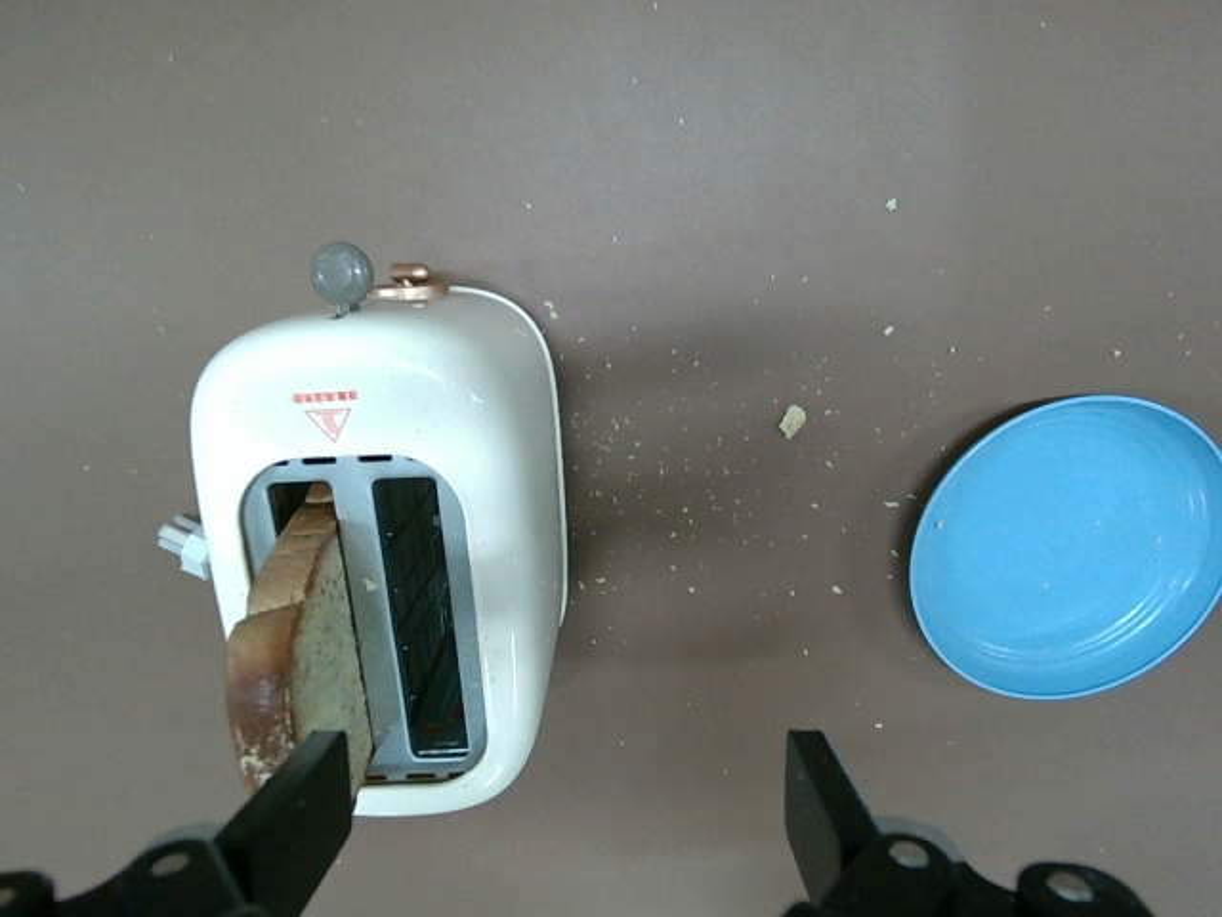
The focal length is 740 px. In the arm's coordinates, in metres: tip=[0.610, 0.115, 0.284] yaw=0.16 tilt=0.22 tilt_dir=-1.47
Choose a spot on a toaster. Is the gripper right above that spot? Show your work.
Toaster: at (405, 396)
Where the gripper would land: (605, 421)
Error right in the image: about -0.069 m
Error up in the image: about 0.052 m
Image right, in the arm's axes = (cos(yaw), sin(yaw)) = (cos(0.16), sin(0.16)) = (0.987, 0.159)
Image up, in the arm's axes = (-sin(yaw), cos(yaw)) = (-0.159, 0.987)
Move = error right * image right + error up * image up = -0.069 * (0.987, 0.159) + 0.052 * (-0.159, 0.987) = (-0.076, 0.040) m
Goal = tip + move = (0.610, 0.115) + (-0.076, 0.040) = (0.534, 0.155) m
Distance to move = sqrt((-0.076)^2 + 0.040^2) = 0.086 m
Lined up (within 0.02 m)? 0.086 >= 0.02, so no
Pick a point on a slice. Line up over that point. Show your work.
Slice: at (294, 682)
Where the gripper would land: (605, 421)
Error right in the image: about -0.096 m
Error up in the image: about -0.028 m
Image right, in the arm's axes = (cos(yaw), sin(yaw)) = (cos(0.16), sin(0.16)) = (0.987, 0.159)
Image up, in the arm's axes = (-sin(yaw), cos(yaw)) = (-0.159, 0.987)
Move = error right * image right + error up * image up = -0.096 * (0.987, 0.159) + (-0.028) * (-0.159, 0.987) = (-0.090, -0.043) m
Goal = tip + move = (0.610, 0.115) + (-0.090, -0.043) = (0.520, 0.072) m
Distance to move = sqrt((-0.090)^2 + (-0.043)^2) = 0.100 m
Lined up to begin with (within 0.02 m)? 0.100 >= 0.02, so no
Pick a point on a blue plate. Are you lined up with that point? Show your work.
Blue plate: at (1066, 549)
Where the gripper would land: (605, 421)
Error right in the image: about 0.287 m
Error up in the image: about -0.086 m
Image right, in the arm's axes = (cos(yaw), sin(yaw)) = (cos(0.16), sin(0.16)) = (0.987, 0.159)
Image up, in the arm's axes = (-sin(yaw), cos(yaw)) = (-0.159, 0.987)
Move = error right * image right + error up * image up = 0.287 * (0.987, 0.159) + (-0.086) * (-0.159, 0.987) = (0.297, -0.039) m
Goal = tip + move = (0.610, 0.115) + (0.297, -0.039) = (0.907, 0.076) m
Distance to move = sqrt(0.297^2 + (-0.039)^2) = 0.300 m
Lined up (within 0.02 m)? 0.300 >= 0.02, so no
